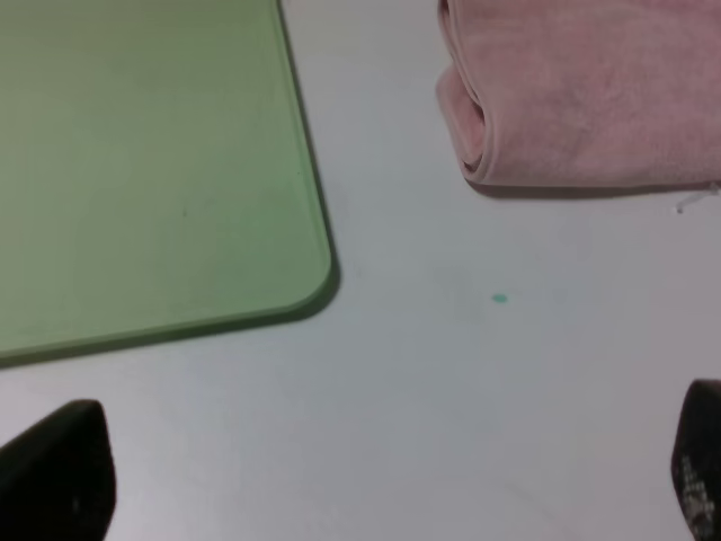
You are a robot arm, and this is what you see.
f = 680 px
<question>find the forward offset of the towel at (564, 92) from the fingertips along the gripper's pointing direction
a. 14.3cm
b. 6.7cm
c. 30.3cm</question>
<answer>c. 30.3cm</answer>
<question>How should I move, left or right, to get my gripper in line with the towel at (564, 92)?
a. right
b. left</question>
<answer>a. right</answer>
